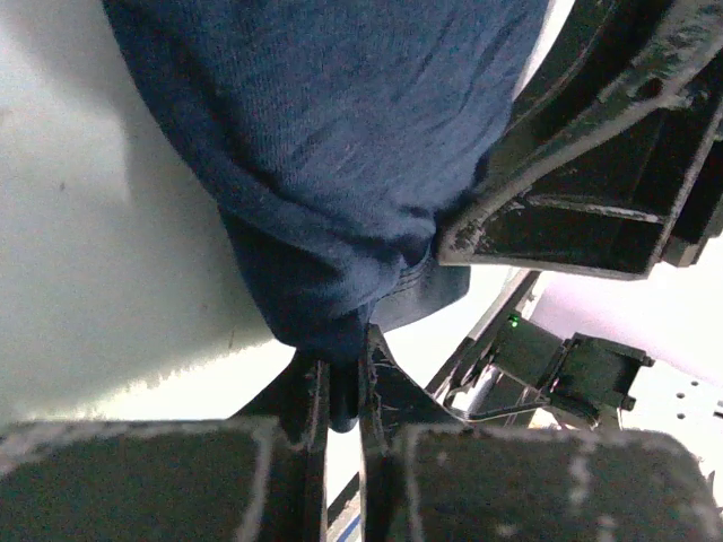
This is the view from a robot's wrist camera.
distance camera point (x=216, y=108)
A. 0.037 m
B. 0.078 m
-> B
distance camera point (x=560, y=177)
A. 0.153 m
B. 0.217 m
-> A
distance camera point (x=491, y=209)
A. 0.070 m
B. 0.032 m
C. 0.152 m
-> C
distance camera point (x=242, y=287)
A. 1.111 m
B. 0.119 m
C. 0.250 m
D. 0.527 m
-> B
